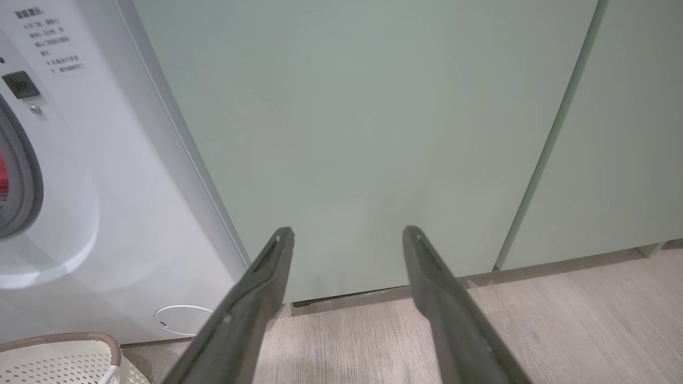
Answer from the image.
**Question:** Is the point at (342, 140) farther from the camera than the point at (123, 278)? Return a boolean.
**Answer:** False

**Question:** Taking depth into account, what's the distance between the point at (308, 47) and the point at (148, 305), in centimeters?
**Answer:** 46.9 cm

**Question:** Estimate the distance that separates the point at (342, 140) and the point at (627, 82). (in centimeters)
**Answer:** 34.6 cm

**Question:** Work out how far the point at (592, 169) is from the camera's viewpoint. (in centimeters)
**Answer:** 38.7 cm

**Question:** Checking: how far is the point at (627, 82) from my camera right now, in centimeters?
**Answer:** 31.3 cm

